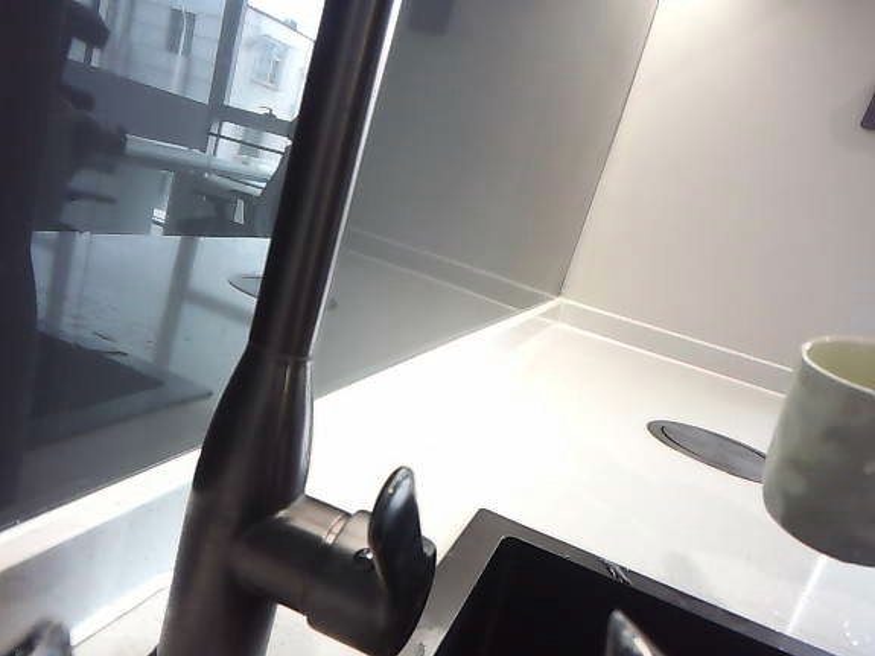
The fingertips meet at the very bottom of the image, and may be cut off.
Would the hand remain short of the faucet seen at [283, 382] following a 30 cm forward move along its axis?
No.
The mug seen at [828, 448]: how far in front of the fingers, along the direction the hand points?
0.231 m.
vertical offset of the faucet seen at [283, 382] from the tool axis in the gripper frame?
Down: 0.040 m.
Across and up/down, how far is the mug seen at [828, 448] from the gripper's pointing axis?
Right: 0.228 m, down: 0.131 m.
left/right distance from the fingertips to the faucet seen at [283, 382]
Left: 0.032 m.
